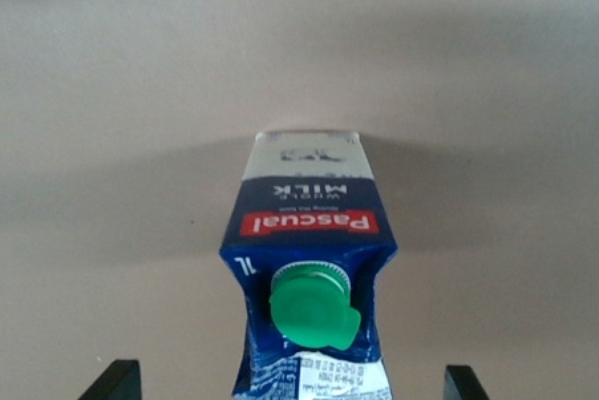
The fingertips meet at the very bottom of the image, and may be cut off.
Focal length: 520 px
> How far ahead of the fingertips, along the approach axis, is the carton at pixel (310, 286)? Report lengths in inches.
1.1 in along the approach axis.
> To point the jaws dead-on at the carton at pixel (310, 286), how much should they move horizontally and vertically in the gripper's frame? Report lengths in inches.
It's 0.2 in to the right and 1.1 in up.
